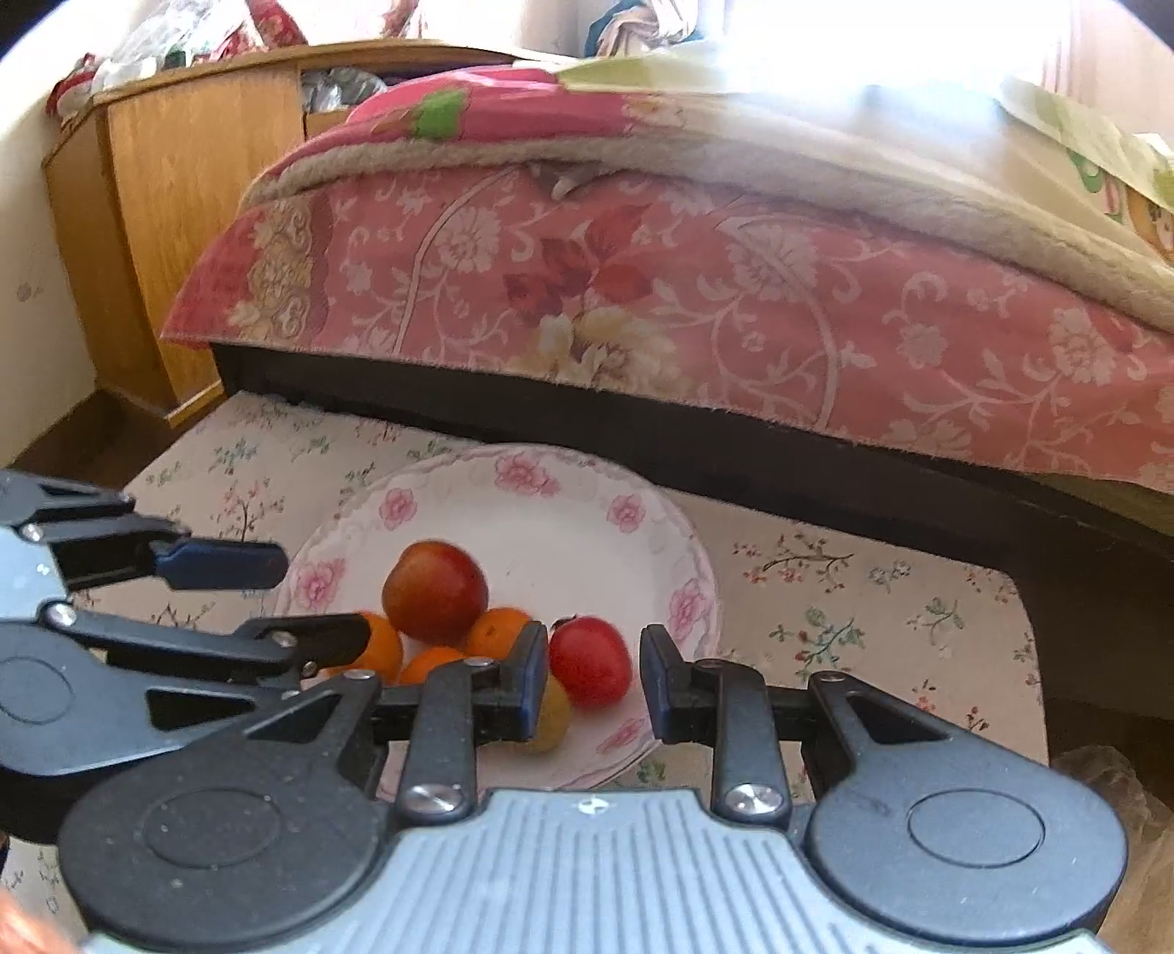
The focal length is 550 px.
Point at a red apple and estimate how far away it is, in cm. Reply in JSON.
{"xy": [434, 594], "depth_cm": 19.9}
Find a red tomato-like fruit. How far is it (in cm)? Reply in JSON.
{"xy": [588, 654], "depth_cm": 18.7}
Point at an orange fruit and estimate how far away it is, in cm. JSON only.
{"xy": [495, 630], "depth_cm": 19.4}
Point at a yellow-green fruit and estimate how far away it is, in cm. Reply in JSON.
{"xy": [556, 726], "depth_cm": 17.2}
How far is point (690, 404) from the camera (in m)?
0.266
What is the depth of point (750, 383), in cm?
24.8
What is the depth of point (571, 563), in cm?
24.9
